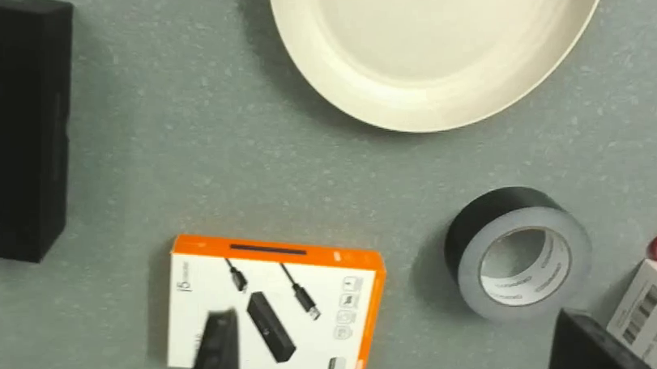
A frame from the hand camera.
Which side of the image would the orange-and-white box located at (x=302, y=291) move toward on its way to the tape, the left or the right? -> right
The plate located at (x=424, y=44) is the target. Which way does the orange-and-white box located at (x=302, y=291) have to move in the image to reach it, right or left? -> right
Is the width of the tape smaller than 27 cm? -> yes
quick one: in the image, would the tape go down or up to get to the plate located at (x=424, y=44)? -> up
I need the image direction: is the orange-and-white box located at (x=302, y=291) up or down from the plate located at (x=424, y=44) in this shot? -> down
